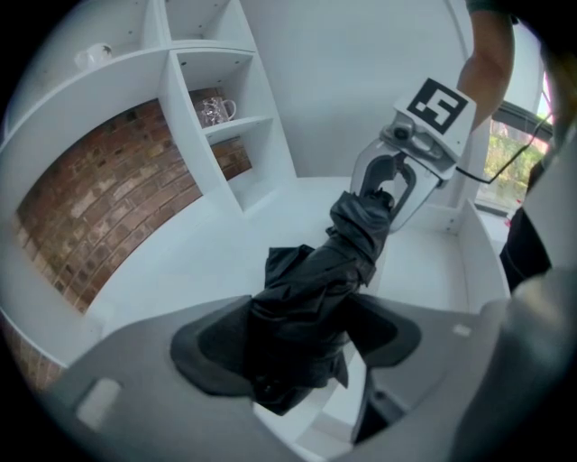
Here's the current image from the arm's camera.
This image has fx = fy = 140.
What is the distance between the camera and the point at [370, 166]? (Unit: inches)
6.4 inches

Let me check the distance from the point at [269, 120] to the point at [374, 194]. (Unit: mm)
446 millimetres

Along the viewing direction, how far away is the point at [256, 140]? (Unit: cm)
50.2 centimetres

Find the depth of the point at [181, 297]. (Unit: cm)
22.0 centimetres

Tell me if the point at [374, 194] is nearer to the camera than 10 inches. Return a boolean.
true

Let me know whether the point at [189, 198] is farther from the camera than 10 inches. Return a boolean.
true

